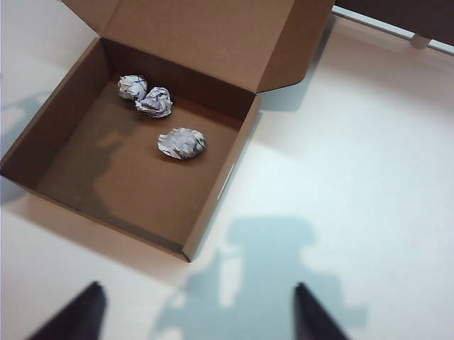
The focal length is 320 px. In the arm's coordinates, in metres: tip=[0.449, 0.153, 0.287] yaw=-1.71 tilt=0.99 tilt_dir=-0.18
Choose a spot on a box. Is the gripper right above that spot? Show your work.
Box: at (220, 187)
Where the gripper would land: (210, 313)
Offset right in the picture ≈ 0.007 m
Offset up in the picture ≈ 0.112 m
Picture right, in the arm's axes = (cos(yaw), sin(yaw)) = (cos(-1.71), sin(-1.71)) = (-0.139, -0.990)
Picture up, in the arm's axes = (-sin(yaw), cos(yaw)) = (0.990, -0.139)
Move = offset right · picture right + offset up · picture up = 0.007 · (-0.139, -0.990) + 0.112 · (0.990, -0.139) = (0.110, -0.022) m
Goal = tip + move = (0.449, 0.153) + (0.110, -0.022) = (0.559, 0.131) m
Length of the move = √(0.110² + (-0.022)²) = 0.112 m
Lined up (within 0.02 m)? 0.112 ≥ 0.02, so no
